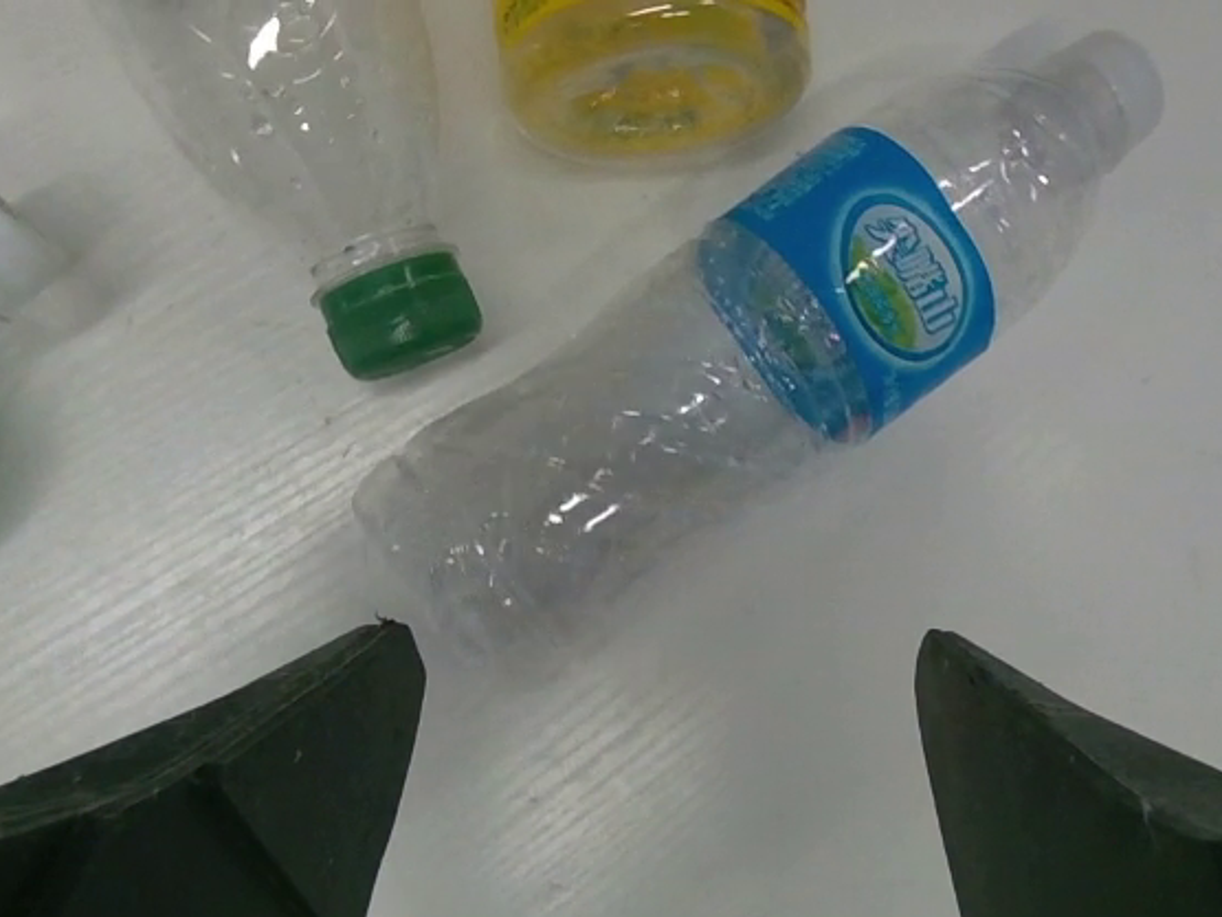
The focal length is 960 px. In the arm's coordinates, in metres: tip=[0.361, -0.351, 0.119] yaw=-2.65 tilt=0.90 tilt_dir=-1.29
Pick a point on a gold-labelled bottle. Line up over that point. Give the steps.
Gold-labelled bottle: pixel (645, 78)
Going straight down, the gripper lands at: (596, 602)
Gap right in the picture: about 0.007 m
Gap up in the picture: about 0.113 m
Picture right, in the arm's axes = (cos(yaw), sin(yaw)) = (cos(-2.65), sin(-2.65)) = (-0.882, -0.472)
Picture up, in the arm's axes = (-sin(yaw), cos(yaw)) = (0.472, -0.882)
Move = gap right * picture right + gap up * picture up = 0.007 * (-0.882, -0.472) + 0.113 * (0.472, -0.882) = (0.047, -0.103) m
New position = tip + move = (0.361, -0.351) + (0.047, -0.103) = (0.408, -0.454) m
Length of the move = sqrt(0.047^2 + (-0.103)^2) = 0.113 m
Lined up before the move (within 0.02 m)? 0.113 >= 0.02, so no
